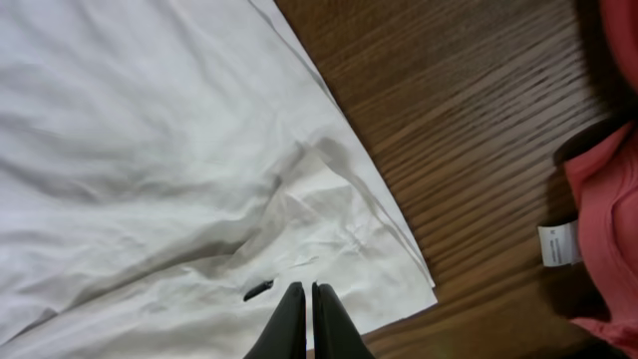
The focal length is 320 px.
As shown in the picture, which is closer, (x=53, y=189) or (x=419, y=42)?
(x=419, y=42)

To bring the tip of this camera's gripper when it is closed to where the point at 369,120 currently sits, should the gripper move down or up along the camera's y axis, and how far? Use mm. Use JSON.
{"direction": "up", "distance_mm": 64}

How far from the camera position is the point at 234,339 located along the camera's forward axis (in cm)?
21.0

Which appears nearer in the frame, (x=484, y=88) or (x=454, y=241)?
(x=484, y=88)

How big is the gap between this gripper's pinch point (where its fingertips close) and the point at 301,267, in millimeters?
101

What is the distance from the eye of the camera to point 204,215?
0.181 meters

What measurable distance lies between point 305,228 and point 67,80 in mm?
136

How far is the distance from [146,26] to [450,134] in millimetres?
153

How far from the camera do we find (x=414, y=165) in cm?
17.3

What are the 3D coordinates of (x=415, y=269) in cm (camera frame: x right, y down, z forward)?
(6.1, 5.6, 20.0)

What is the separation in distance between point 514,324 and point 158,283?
241mm

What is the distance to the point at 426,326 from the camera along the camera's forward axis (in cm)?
22.4

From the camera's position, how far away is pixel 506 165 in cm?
17.5

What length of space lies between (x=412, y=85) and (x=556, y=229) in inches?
4.91

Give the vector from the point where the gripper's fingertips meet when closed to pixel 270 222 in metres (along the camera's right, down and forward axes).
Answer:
(-0.025, -0.010, 0.088)

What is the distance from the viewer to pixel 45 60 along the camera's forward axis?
0.145 metres

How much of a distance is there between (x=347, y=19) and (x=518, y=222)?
15.2 centimetres

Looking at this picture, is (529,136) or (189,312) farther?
(189,312)

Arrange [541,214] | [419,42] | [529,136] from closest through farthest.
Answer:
[419,42] → [529,136] → [541,214]

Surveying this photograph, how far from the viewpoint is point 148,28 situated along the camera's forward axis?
141mm

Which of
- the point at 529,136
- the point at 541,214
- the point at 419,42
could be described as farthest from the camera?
the point at 541,214

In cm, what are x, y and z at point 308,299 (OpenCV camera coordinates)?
(-0.5, 7.6, 20.2)

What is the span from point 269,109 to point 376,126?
54 mm

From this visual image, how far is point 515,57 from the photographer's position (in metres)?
0.152

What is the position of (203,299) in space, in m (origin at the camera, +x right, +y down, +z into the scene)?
(-0.068, 0.074, 0.196)

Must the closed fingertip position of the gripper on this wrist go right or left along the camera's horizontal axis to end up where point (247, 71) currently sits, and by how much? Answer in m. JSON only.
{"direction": "left", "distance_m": 0.032}

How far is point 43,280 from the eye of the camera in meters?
0.195
